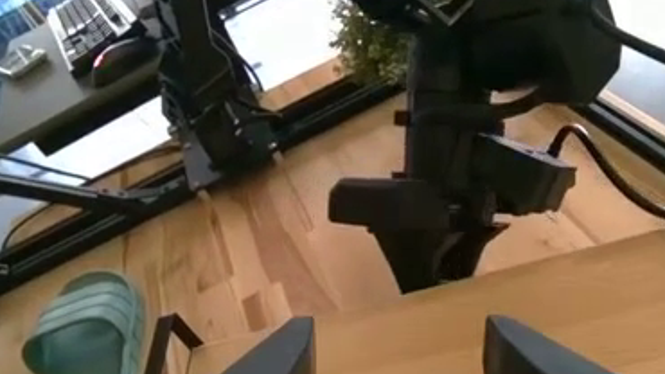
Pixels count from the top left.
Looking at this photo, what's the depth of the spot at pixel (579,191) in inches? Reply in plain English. The camera is 21 inches from the spot at pixel (579,191).
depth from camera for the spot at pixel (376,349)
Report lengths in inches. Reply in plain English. Close to 12 inches.
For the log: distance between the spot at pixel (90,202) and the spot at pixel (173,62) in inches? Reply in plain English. approx 8 inches
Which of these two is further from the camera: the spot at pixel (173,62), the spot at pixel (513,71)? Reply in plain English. Looks like the spot at pixel (173,62).
